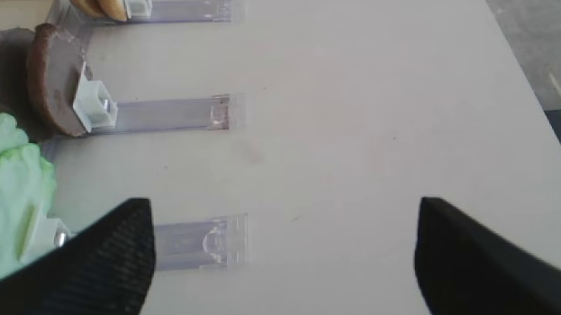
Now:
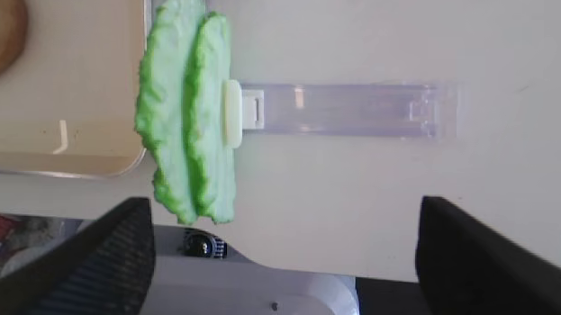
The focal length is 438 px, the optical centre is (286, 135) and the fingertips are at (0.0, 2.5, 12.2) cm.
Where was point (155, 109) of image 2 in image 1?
out of view
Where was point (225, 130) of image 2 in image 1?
[23, 246]
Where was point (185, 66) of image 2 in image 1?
out of view
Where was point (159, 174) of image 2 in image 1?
out of view
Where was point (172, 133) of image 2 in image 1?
out of view
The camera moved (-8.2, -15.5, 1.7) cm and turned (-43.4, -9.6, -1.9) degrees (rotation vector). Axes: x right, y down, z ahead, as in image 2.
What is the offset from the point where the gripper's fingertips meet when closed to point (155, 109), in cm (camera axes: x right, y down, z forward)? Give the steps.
Match in image 1: out of view, so can't triangulate
Estimated depth ≈ 17.2 cm
Right of the camera = (x − centre x) × depth / focal length = (155 − 286) × 17.2 / 438 = -5.1 cm
Down from the camera = (y − centre y) × depth / focal length = (109 − 135) × 17.2 / 438 = -1.0 cm
Offset = (right, down, depth) − fingertips = (-5.1, -1.0, 17.2) − (0.0, 2.5, 12.2) = (-5.1, -3.5, 5.0) cm
Would the fingertips close on that exact spot? no
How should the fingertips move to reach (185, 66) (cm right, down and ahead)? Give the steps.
Match in image 1: out of view, so can't triangulate
Estimated depth ≈ 20.0 cm
Right of the camera = (x − centre x) × depth / focal length = (185 − 286) × 20.0 / 438 = -4.6 cm
Down from the camera = (y − centre y) × depth / focal length = (66 − 135) × 20.0 / 438 = -3.2 cm
Offset = (right, down, depth) − fingertips = (-4.6, -3.2, 20.0) − (0.0, 2.5, 12.2) = (-4.6, -5.7, 7.8) cm
Would the fingertips close on that exact spot? no
